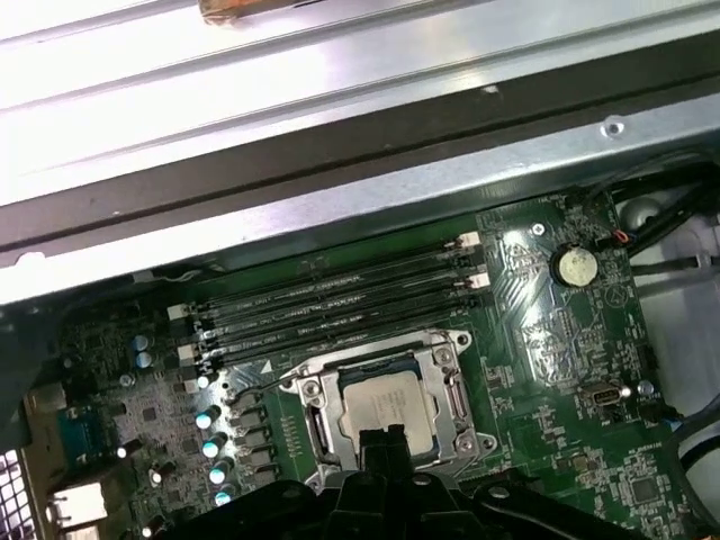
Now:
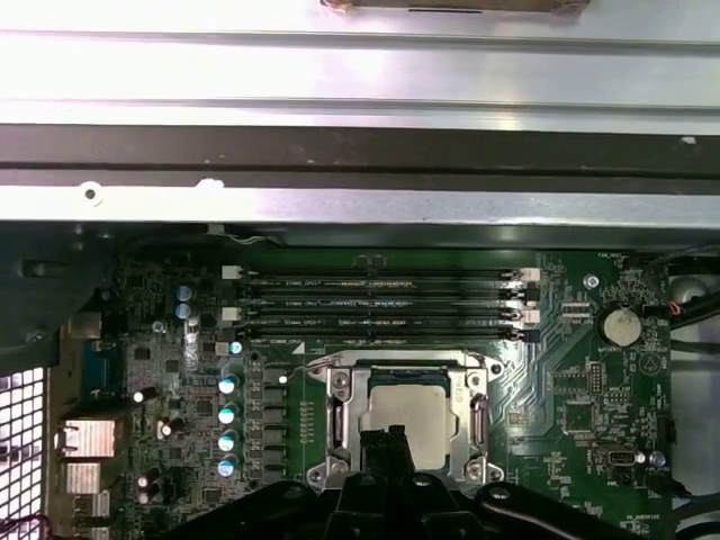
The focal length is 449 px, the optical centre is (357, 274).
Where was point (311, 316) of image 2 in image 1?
[269, 333]
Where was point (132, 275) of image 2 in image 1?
[89, 336]
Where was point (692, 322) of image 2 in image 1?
[651, 243]
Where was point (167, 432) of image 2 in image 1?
[157, 479]
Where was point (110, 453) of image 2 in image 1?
[104, 514]
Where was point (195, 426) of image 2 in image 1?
[185, 466]
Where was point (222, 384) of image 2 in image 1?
[198, 420]
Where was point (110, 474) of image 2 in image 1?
[115, 531]
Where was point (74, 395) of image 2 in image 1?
[60, 466]
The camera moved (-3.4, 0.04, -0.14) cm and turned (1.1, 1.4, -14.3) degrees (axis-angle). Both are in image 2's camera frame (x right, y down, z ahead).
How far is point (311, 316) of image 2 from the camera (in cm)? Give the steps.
In image 1: (269, 333)
Lens distortion: small
Corrected for the turn = (269, 333) rotated by (-1.1, -1.4, 14.3) degrees = (244, 317)
Parallax in x = 244 - 311 = -67 px
Pixels from centre = 244 - 357 = -113 px
Depth = (focal length * move right - pixels from centre * move ahead) / parallax = (449 * (-3.4) - (-113) * (-0.14)) / (-67) = (-1526.6 - 15.82) / (-67) = -1542.42 / (-67) = 23.0 cm
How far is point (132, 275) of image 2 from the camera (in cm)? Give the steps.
In image 1: (89, 336)
Lens distortion: small
Corrected for the turn = (89, 336) rotated by (-1.1, -1.4, 14.3) degrees = (65, 275)
Parallax in x = 65 - 132 = -67 px
Pixels from centre = 65 - 357 = -292 px
Depth = (focal length * move right - pixels from centre * move ahead) / parallax = (449 * (-3.4) - (-292) * (-0.14)) / (-67) = (-1526.6 - 40.88) / (-67) = -1567.48 / (-67) = 23.4 cm
